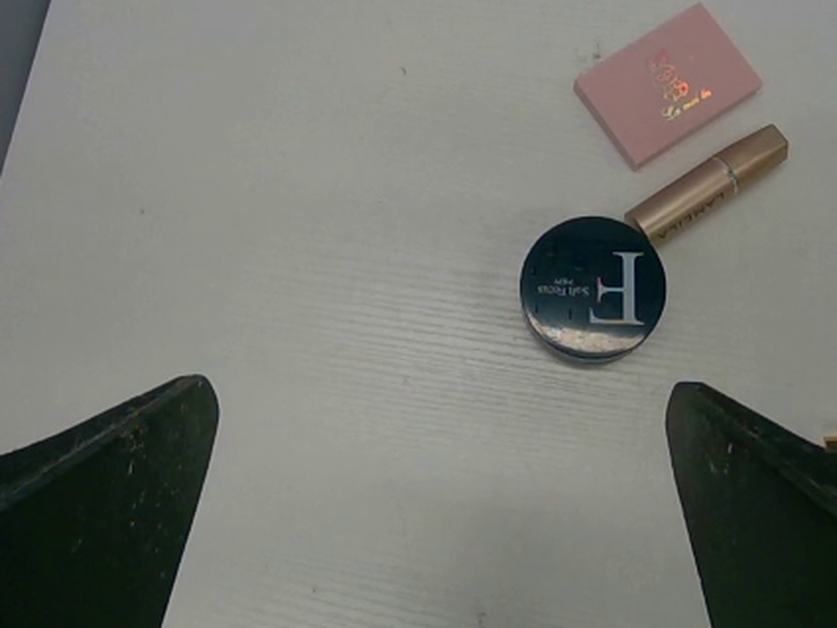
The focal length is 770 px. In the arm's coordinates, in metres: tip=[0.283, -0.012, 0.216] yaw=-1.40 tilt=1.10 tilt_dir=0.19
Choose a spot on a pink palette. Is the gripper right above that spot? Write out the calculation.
Pink palette: pixel (662, 87)
Where the gripper would land: (475, 440)
Gap right in the picture ≈ 0.089 m
Gap up in the picture ≈ 0.164 m
Picture right, in the arm's axes = (cos(yaw), sin(yaw)) = (cos(-1.40), sin(-1.40)) = (0.170, -0.985)
Picture up, in the arm's axes = (-sin(yaw), cos(yaw)) = (0.985, 0.170)
Move = gap right × picture right + gap up × picture up = 0.089 × (0.170, -0.985) + 0.164 × (0.985, 0.170) = (0.177, -0.060) m
Goal = tip + move = (0.283, -0.012) + (0.177, -0.060) = (0.460, -0.072) m
Length of the move = √(0.177² + (-0.060)²) = 0.187 m
Lined up (within 0.02 m)? 0.187 ≥ 0.02, so no
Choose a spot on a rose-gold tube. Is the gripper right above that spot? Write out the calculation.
Rose-gold tube: pixel (755, 156)
Where the gripper would land: (475, 440)
Gap right in the picture ≈ 0.127 m
Gap up in the picture ≈ 0.124 m
Picture right, in the arm's axes = (cos(yaw), sin(yaw)) = (cos(-1.40), sin(-1.40)) = (0.170, -0.985)
Picture up, in the arm's axes = (-sin(yaw), cos(yaw)) = (0.985, 0.170)
Move = gap right × picture right + gap up × picture up = 0.127 × (0.170, -0.985) + 0.124 × (0.985, 0.170) = (0.144, -0.104) m
Goal = tip + move = (0.283, -0.012) + (0.144, -0.104) = (0.427, -0.116) m
Length of the move = √(0.144² + (-0.104)²) = 0.178 m
Lined up (within 0.02 m)? 0.178 ≥ 0.02, so no
